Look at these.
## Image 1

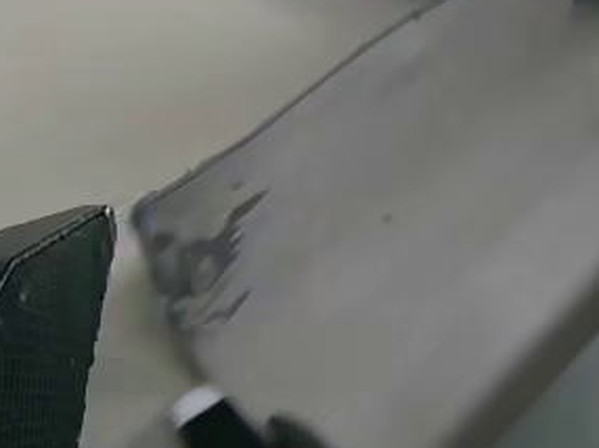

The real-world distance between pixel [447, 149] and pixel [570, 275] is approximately 53 mm.
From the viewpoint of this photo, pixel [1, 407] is 72 mm away.
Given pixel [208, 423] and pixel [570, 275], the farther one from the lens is pixel [570, 275].
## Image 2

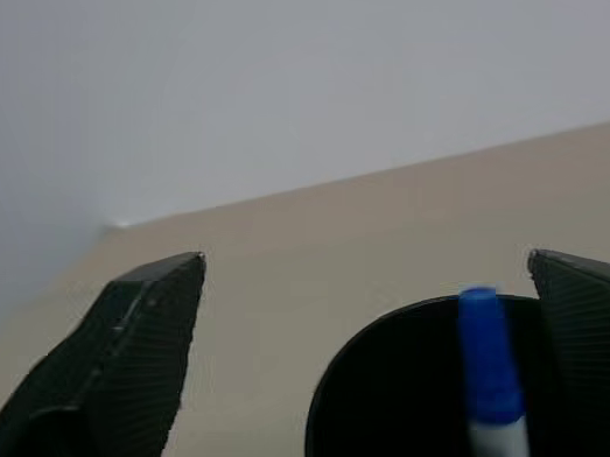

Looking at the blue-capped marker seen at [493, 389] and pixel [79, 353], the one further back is the blue-capped marker seen at [493, 389].
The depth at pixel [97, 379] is 59 mm.
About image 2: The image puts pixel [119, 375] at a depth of 63 mm.
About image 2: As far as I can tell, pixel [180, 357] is 84 mm from the camera.
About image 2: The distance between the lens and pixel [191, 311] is 91 mm.
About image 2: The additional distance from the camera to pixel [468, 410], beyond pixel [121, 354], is 61 mm.
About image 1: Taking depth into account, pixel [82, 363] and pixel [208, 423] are 84 mm apart.
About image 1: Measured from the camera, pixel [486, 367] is 185 mm away.
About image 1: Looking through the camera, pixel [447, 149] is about 234 mm away.
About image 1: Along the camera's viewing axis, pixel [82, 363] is 92 mm out.
